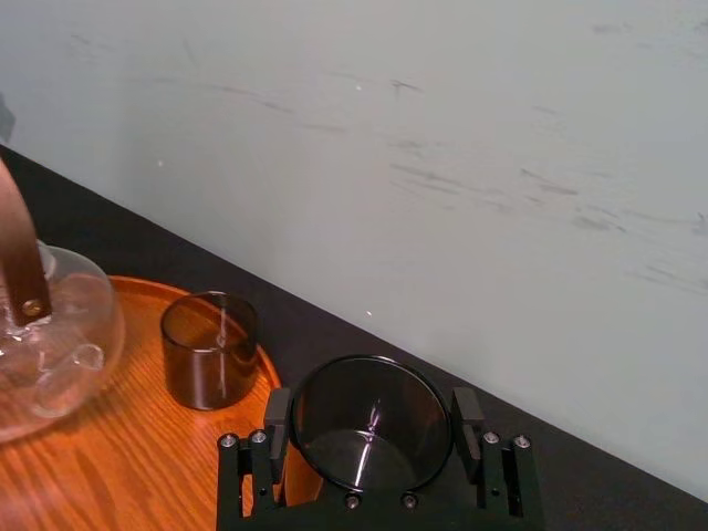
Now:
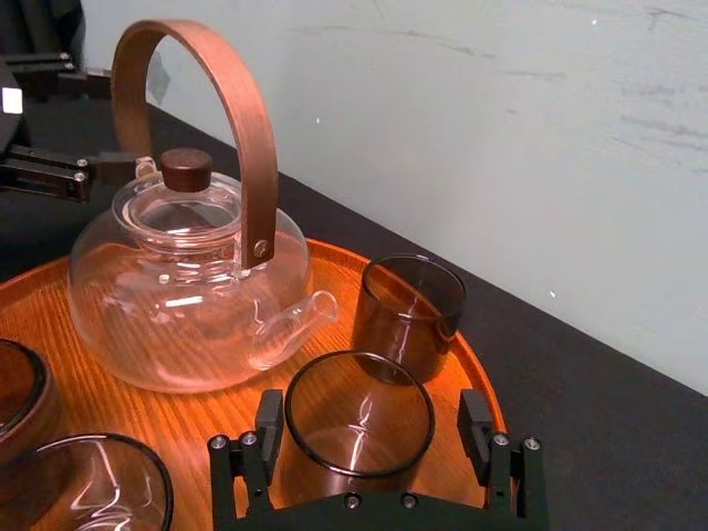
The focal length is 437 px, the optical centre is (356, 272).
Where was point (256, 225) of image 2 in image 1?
[20, 288]
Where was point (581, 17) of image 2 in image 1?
[349, 83]
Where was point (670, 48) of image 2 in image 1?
[412, 112]
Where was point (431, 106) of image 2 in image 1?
[252, 153]
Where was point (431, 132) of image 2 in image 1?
[255, 175]
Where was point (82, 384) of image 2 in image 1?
out of view
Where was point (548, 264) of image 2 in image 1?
[360, 288]
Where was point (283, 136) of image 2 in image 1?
[131, 177]
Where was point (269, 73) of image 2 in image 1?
[110, 118]
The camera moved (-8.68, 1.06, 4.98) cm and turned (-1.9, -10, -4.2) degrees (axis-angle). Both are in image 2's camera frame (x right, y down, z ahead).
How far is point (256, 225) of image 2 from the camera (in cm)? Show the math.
In image 1: (20, 288)
Lens distortion: small
Without the rotation = (20, 288) rotated by (1.9, 10, 4.2) degrees = (128, 253)
Shift in x = 128 - 256 = -128 px
Pixels from centre = 128 - 356 = -228 px
Depth = (focal length * move right - pixels from centre * move ahead) / shift = (437 * (-8.68) - (-228) * 4.98) / (-128) = (-3793.16 - (-1135.44)) / (-128) = -2657.72 / (-128) = 20.8 cm
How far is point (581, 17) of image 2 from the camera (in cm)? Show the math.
In image 1: (349, 83)
Lens distortion: small
Without the rotation = (349, 83) rotated by (1.9, 10, 4.2) degrees = (441, 65)
Shift in x = 441 - 581 = -140 px
Pixels from centre = 441 - 356 = 85 px
Depth = (focal length * move right - pixels from centre * move ahead) / shift = (437 * (-8.68) - 85 * 4.98) / (-140) = (-3793.16 - 423.3) / (-140) = -4216.46 / (-140) = 30.1 cm
